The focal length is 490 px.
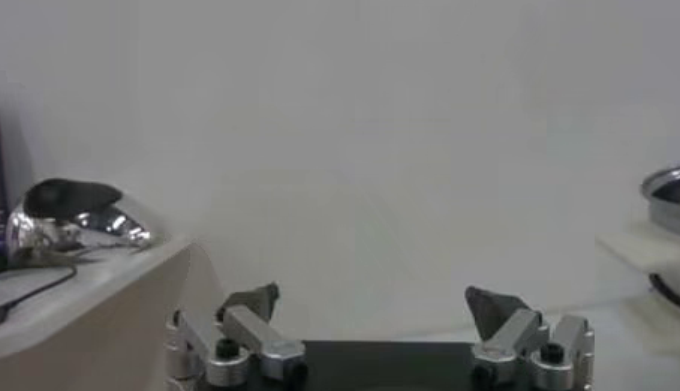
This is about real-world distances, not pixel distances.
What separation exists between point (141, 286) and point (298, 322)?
25.1 centimetres

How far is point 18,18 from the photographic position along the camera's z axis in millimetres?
737

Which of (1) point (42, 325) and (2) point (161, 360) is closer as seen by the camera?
(1) point (42, 325)

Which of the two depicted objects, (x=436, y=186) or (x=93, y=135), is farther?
(x=93, y=135)

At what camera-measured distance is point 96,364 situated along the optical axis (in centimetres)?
80.7

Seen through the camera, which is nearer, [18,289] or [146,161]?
[18,289]

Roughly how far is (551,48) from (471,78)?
0.370ft

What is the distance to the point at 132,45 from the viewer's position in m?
0.718

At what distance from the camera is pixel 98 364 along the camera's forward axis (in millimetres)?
807

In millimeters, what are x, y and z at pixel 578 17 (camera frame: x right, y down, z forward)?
(316, -235, 628)

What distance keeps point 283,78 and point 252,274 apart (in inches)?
11.46

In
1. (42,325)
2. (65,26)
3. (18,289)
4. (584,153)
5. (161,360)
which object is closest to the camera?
(42,325)

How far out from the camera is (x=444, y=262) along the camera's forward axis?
2.293 feet

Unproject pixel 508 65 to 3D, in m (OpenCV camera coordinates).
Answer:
(0.227, -0.176, 0.649)

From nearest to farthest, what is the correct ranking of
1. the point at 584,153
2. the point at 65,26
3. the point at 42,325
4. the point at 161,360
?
the point at 42,325, the point at 584,153, the point at 65,26, the point at 161,360

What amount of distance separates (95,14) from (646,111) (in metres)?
0.786

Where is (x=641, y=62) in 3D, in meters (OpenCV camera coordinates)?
(0.398, -0.175, 0.624)

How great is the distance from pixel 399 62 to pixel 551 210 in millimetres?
293

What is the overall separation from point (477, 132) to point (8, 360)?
0.833m

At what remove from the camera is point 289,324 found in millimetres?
746

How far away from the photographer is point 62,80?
742 millimetres

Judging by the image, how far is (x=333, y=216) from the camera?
71.3 centimetres

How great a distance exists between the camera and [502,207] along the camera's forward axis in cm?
67.7
